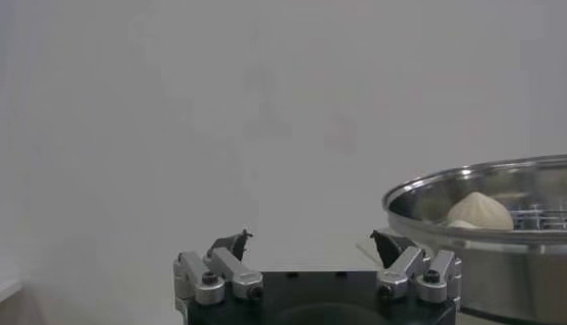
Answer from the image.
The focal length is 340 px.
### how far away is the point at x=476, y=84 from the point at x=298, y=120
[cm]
Around 37.2 cm

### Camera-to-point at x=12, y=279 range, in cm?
Around 64.2 cm

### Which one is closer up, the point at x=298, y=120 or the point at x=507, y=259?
The point at x=507, y=259

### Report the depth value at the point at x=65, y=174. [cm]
Around 62.5 cm

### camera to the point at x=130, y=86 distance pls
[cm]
Around 61.4 cm

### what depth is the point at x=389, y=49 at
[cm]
Around 64.2 cm

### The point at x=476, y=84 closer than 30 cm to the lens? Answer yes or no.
No

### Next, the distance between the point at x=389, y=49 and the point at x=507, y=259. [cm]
Around 49.1 cm

